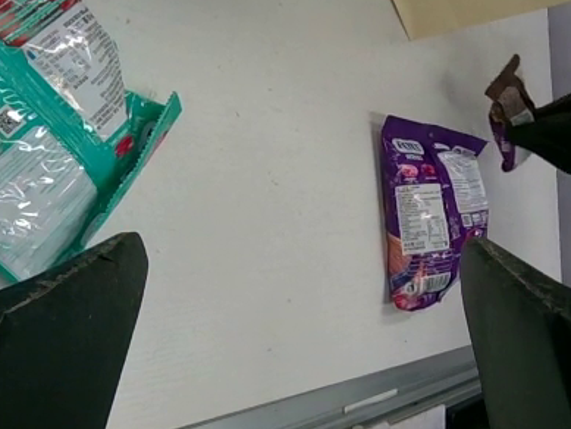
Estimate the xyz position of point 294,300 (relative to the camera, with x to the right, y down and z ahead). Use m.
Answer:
(0.007, 0.063, 0.433)

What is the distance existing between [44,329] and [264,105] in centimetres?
33.1

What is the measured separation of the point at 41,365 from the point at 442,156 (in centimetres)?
48.3

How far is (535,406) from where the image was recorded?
3.80 inches

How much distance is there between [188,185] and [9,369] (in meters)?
0.283

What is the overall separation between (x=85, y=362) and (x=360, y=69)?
42.0 centimetres

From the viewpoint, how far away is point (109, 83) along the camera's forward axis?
0.308 meters

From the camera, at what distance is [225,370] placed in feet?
1.272

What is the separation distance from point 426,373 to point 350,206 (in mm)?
197

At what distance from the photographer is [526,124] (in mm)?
560

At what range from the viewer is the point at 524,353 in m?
0.101

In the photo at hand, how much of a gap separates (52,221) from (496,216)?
523 millimetres

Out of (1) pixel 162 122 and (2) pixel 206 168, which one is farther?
(2) pixel 206 168

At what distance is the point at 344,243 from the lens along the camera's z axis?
47.4 centimetres

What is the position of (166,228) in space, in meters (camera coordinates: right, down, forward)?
(-0.072, 0.008, 0.360)

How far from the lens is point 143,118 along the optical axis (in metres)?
0.341

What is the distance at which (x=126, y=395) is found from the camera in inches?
13.37

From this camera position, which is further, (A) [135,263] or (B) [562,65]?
(B) [562,65]

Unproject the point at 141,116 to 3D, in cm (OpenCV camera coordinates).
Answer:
(-8.4, -5.7, 34.1)

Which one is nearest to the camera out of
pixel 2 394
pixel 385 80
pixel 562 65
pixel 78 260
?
pixel 2 394

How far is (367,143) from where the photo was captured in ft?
1.643

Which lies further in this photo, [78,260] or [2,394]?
[78,260]

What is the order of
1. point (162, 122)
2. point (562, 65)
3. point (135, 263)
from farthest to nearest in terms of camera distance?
point (562, 65) → point (162, 122) → point (135, 263)
